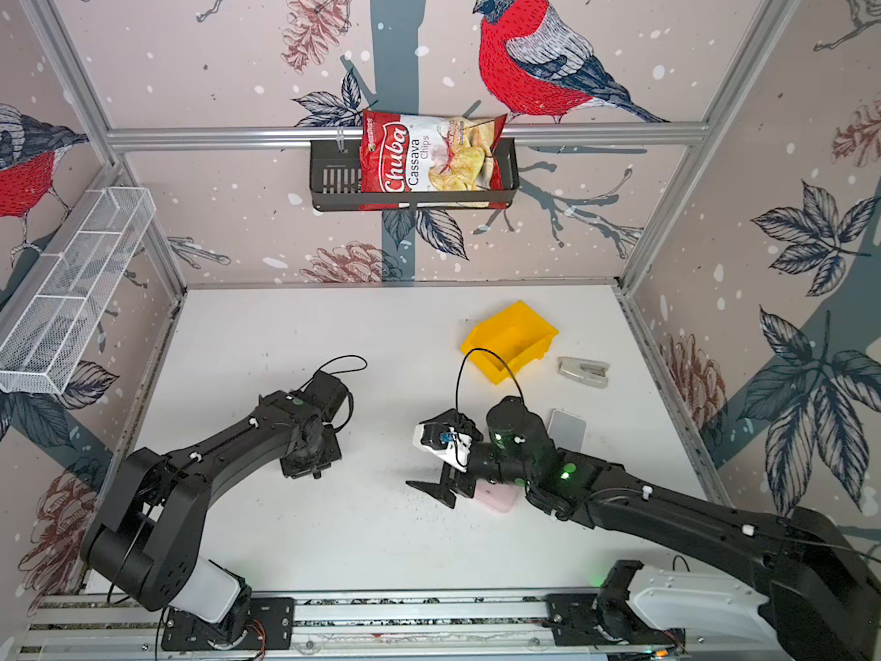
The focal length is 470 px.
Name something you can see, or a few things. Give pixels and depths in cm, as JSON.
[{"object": "white wire mesh shelf", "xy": [42, 354], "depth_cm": 70.9}]
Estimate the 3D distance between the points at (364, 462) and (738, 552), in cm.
61.4
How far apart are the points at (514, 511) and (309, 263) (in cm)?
75.3
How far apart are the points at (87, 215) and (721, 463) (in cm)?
130.8
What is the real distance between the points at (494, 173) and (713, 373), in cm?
60.7
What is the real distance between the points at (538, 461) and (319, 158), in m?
0.674
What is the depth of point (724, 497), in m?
0.929
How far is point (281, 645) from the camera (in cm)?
72.9
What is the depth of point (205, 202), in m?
1.085
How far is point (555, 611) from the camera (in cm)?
75.0
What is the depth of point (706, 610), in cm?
51.5
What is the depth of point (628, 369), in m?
1.074
